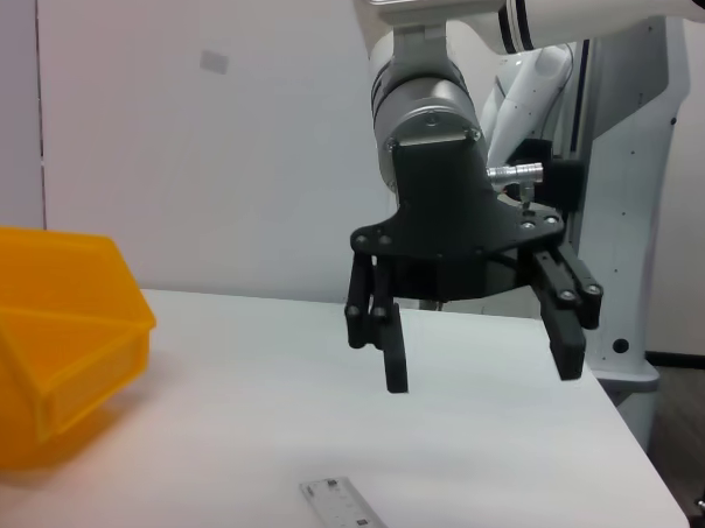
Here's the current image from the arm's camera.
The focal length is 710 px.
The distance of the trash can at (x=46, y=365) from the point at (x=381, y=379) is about 26.1 cm.
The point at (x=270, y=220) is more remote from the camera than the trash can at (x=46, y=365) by 30.5 cm.
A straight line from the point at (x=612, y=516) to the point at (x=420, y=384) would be 20.5 cm long.
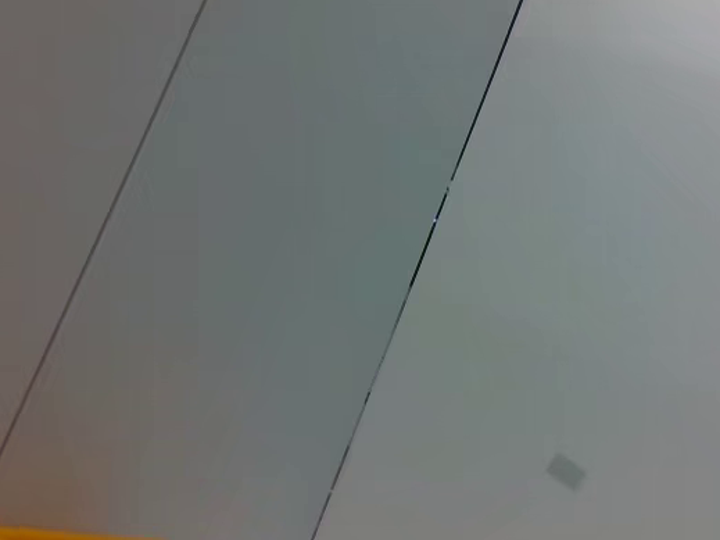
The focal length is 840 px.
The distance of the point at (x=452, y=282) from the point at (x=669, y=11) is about 33.4 cm.
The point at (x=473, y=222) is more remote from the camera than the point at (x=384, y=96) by 13.9 cm.
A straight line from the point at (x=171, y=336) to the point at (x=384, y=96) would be 27.5 cm long.
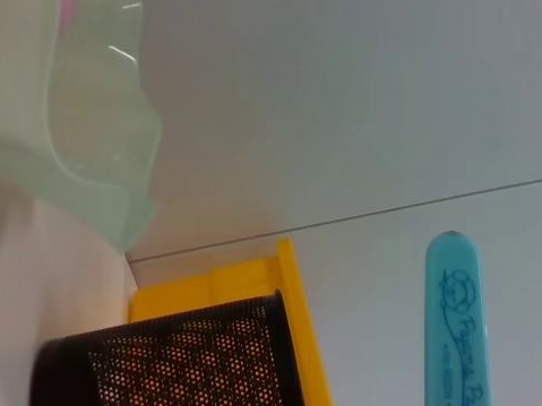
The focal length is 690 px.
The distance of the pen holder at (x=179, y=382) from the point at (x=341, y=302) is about 32.9 cm.
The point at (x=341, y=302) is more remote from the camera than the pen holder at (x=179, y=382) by 31.4 cm.
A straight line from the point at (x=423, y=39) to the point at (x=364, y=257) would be 19.8 cm long.
